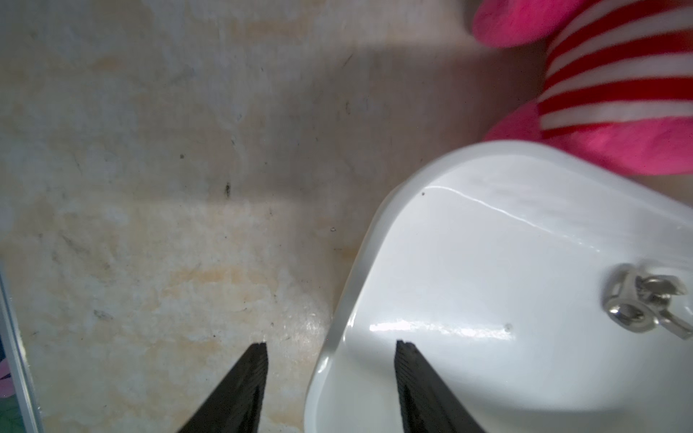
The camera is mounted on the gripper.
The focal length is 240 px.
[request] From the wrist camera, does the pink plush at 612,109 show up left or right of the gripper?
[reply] Horizontally, the pink plush at 612,109 is offset from the gripper to the right.
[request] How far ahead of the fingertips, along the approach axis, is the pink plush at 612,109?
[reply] Counting only the direction the gripper points, the pink plush at 612,109 is ahead of the jaw tips by 30 millimeters.
